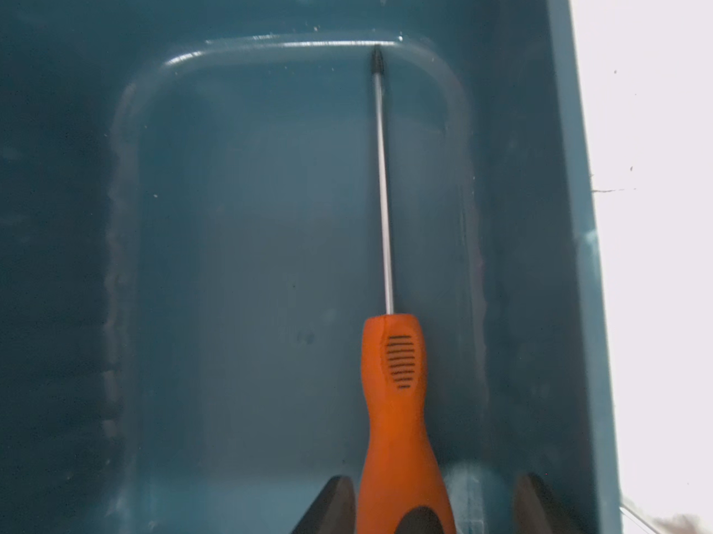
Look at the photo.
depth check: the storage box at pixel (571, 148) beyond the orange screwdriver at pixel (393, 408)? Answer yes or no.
no
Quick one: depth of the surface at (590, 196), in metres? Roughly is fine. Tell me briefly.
Approximately 0.08 m.
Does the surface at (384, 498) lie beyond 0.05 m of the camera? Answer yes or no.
yes
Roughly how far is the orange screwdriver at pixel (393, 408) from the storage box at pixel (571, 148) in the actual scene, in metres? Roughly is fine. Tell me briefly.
~0.08 m
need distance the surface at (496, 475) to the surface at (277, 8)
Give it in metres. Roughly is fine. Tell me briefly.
Just about 0.18 m.
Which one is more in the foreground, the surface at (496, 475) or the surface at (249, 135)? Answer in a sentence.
I'd say the surface at (496, 475).
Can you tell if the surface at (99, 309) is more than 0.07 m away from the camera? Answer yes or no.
yes
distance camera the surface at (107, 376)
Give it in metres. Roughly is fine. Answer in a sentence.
The camera is 0.15 m from the surface at (107, 376).
